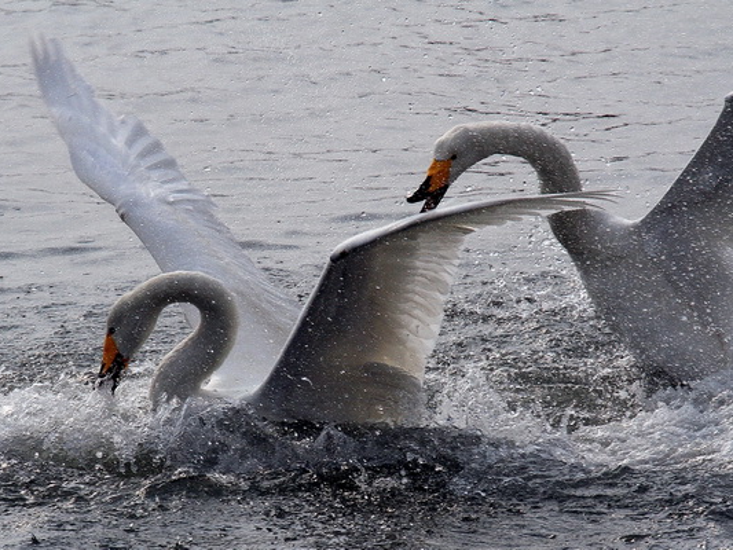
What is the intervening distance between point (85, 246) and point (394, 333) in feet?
23.6

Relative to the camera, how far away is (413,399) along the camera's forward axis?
11954 mm

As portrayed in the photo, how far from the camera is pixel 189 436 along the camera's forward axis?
38.6 feet

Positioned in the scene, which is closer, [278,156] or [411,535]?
[411,535]

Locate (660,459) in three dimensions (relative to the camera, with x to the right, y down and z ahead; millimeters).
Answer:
(1110, 697, 11167)

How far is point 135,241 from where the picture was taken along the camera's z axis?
61.4ft

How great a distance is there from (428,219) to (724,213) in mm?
3299

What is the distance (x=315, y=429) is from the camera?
11.9 metres

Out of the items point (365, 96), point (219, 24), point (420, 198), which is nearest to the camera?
point (420, 198)

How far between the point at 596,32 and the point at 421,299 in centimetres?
1679

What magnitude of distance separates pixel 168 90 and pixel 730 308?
12623 mm

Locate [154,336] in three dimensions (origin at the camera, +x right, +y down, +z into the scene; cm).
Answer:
(-109, 32, 1527)

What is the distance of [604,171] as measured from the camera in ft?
67.4

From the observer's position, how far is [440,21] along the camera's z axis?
28.8m

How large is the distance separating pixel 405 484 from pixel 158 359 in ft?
11.6

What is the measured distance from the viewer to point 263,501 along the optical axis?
10.8m

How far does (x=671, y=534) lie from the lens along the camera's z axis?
32.3 feet

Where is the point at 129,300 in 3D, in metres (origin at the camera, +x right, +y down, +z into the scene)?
(-0.96, 0.10, 12.06)

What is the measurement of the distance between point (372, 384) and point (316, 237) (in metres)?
6.73

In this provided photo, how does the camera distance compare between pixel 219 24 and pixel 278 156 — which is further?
pixel 219 24

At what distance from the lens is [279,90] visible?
25451 millimetres

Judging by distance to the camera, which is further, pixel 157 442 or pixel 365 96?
pixel 365 96

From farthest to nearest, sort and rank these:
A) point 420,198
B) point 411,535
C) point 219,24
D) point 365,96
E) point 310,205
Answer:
1. point 219,24
2. point 365,96
3. point 310,205
4. point 420,198
5. point 411,535
